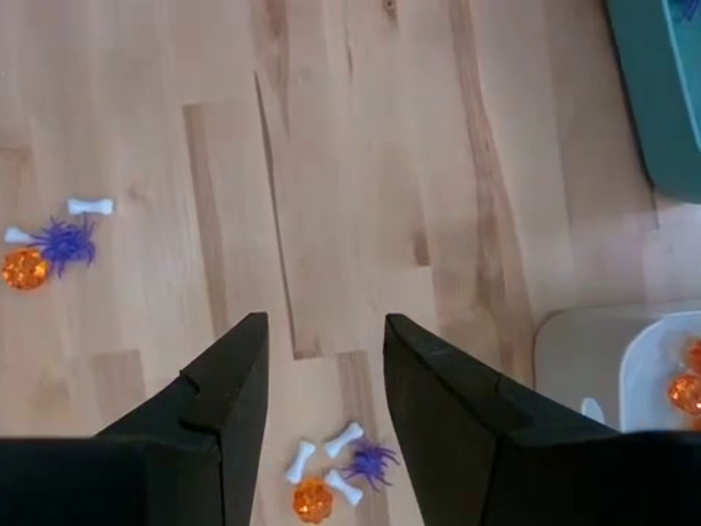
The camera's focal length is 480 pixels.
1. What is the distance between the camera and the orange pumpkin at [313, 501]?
Approx. 0.275 metres
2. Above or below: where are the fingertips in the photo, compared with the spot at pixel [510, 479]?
Above
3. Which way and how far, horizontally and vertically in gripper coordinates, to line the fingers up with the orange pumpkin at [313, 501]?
0.004 metres right and 0.173 metres down
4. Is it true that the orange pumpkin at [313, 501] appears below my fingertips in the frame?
Yes
